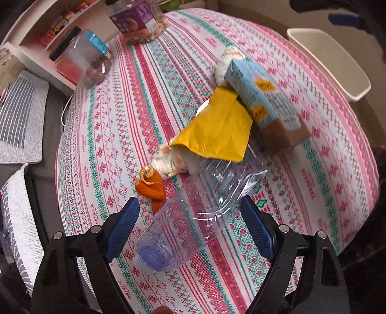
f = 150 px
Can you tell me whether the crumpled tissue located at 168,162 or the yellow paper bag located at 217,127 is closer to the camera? The yellow paper bag is the nearer one.
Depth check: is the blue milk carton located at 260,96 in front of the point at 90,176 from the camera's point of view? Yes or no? yes
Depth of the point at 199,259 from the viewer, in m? That's 0.151 m.
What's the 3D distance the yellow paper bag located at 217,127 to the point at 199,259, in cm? It comes to 15.0 cm.
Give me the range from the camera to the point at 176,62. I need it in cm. 22.5 cm.
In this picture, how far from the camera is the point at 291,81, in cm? Close to 16.7 cm.
